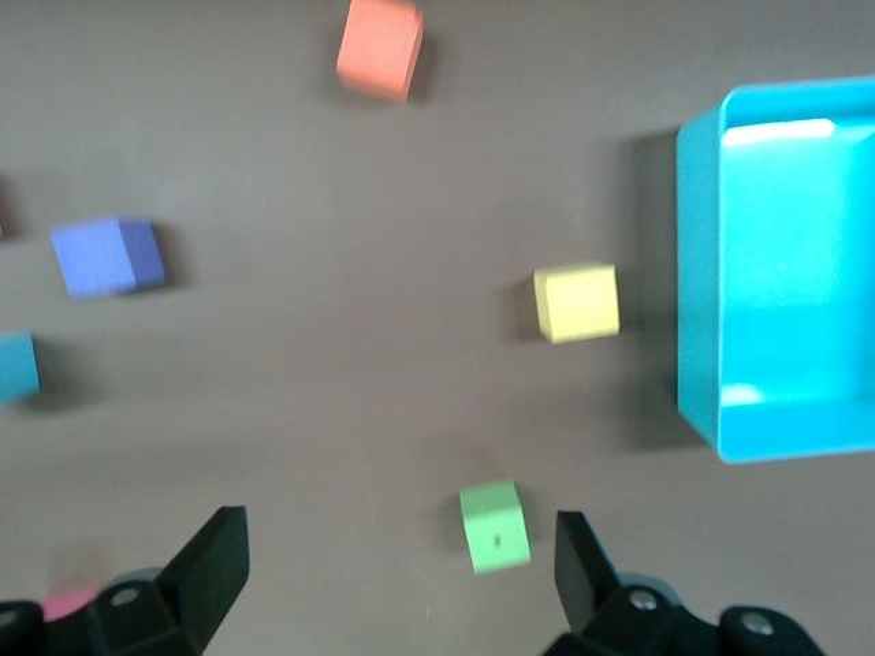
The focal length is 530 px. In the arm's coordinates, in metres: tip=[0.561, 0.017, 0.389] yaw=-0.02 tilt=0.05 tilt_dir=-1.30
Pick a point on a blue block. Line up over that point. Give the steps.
Blue block: pixel (107, 256)
Where the gripper would land: (421, 326)
Gap right in the picture ≈ -0.283 m
Gap up in the picture ≈ 0.078 m
Picture right, in the arm's axes = (cos(yaw), sin(yaw)) = (cos(-0.02), sin(-0.02)) = (1.000, -0.020)
Picture up, in the arm's axes = (-sin(yaw), cos(yaw)) = (0.020, 1.000)
Move = gap right × picture right + gap up × picture up = -0.283 × (1.000, -0.020) + 0.078 × (0.020, 1.000) = (-0.281, 0.084) m
Goal = tip + move = (0.561, 0.017) + (-0.281, 0.084) = (0.280, 0.101) m
Length of the move = √((-0.281)² + 0.084²) = 0.293 m
Lined up to begin with (within 0.02 m)? 0.293 ≥ 0.02, so no
